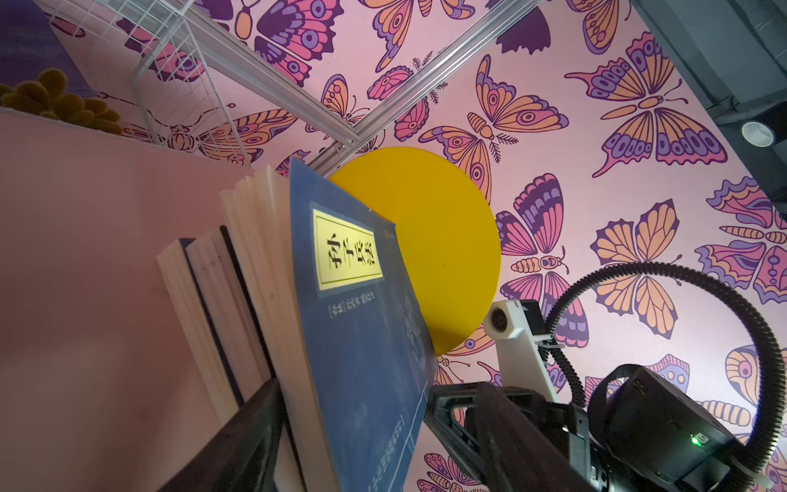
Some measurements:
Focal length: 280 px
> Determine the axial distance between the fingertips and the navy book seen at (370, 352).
Roughly 31 mm ahead of the tips.
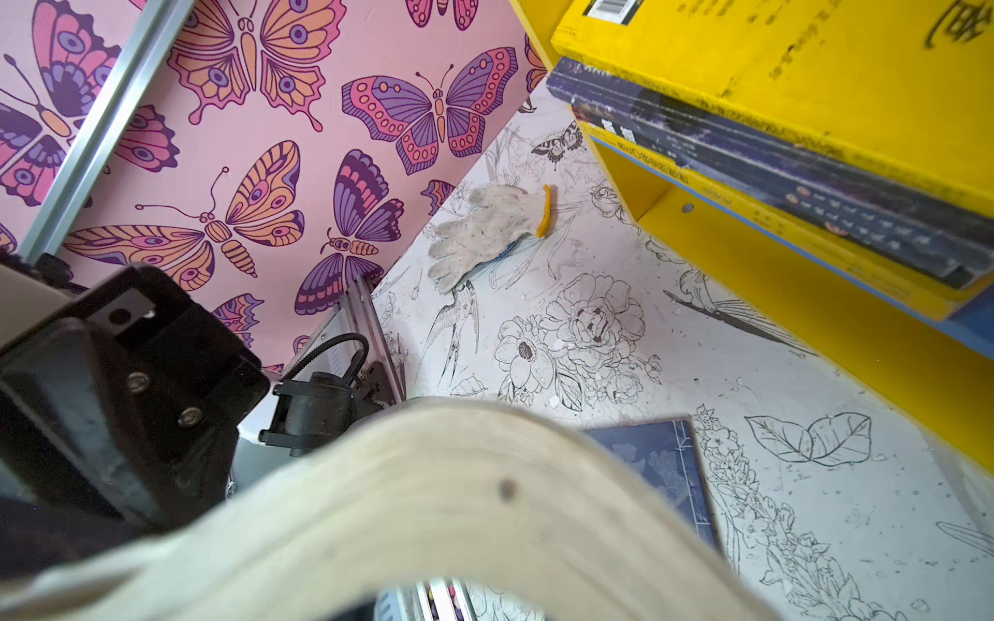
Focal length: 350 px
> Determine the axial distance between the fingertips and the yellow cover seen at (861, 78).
Roughly 67 mm ahead of the tips.
